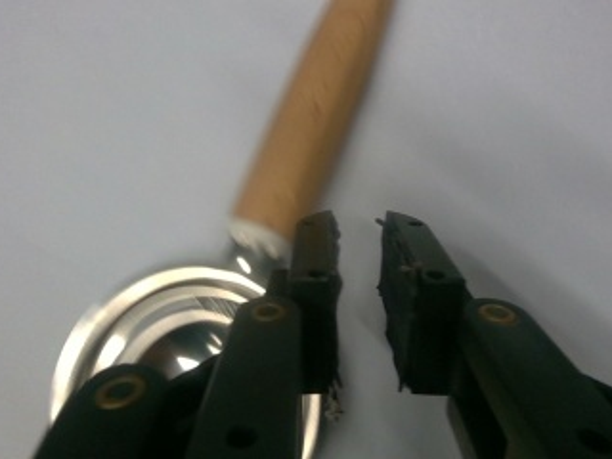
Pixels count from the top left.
Give the depth of the ladle @ <295, 192> relative to the camera. A rough figure will do.

Seen from the camera, the ladle @ <295, 192> lies at a depth of 135 millimetres.

how far pixel <605, 173> from the ladle @ <295, 192>
A rough figure will do.

The Euclidean distance from pixel <605, 173> to the ladle @ <295, 192> measures 101 millimetres.

Along the viewing direction, how far away is pixel <35, 171>? A rough figure will do.

Pixel <35, 171> appears at a camera distance of 157 millimetres.

Depth reading at pixel <297, 96>? A rough figure will do.

From the viewpoint of this photo, pixel <297, 96> is 143 millimetres away.

Please report the distance between the lens and pixel <329, 400>. A rough figure will do.

Pixel <329, 400> sits 125 millimetres from the camera.

Find the depth of pixel <29, 215>. A rough figure will do.

Relative to the camera, pixel <29, 215> sits at a depth of 152 millimetres.

Please report the distance between the lens and pixel <278, 165>. A rough figure will do.

Pixel <278, 165> is at a depth of 136 millimetres.

